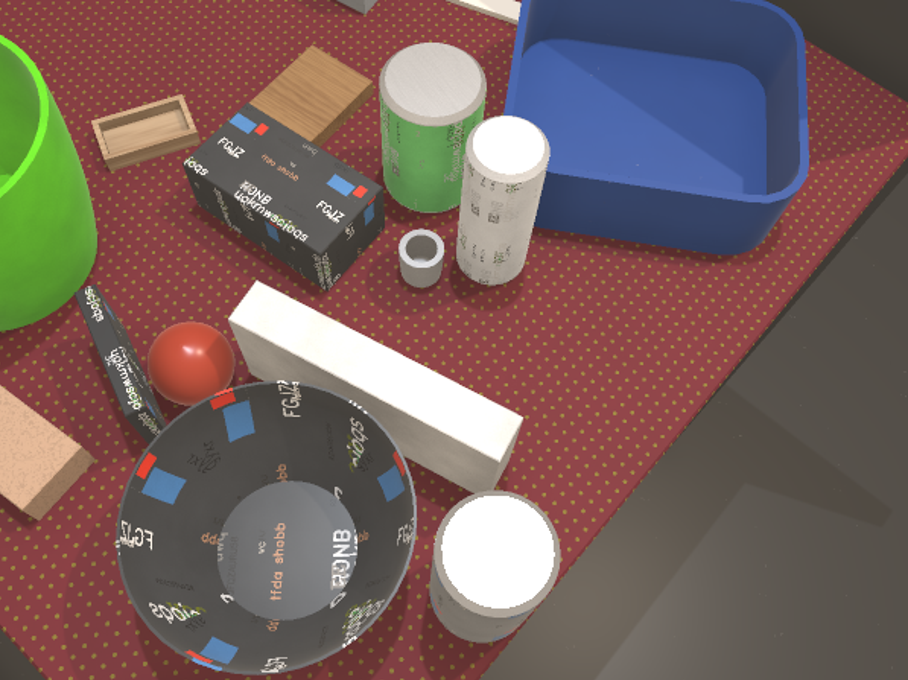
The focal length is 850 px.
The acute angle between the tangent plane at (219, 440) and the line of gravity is 24°.
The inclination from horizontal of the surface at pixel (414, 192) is 90°.
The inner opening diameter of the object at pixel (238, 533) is 163 millimetres.
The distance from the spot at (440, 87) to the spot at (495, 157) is 87 millimetres.
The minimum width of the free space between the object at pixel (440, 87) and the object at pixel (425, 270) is 33 millimetres.
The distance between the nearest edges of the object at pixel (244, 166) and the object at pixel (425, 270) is 28 millimetres.
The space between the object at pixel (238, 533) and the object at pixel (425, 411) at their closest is 9 millimetres.
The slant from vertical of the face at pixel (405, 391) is 90°.
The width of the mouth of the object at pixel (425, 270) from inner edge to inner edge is 23 millimetres.
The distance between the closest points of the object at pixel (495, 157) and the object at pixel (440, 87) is 24 millimetres.
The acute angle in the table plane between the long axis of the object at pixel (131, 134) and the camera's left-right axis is 24°.
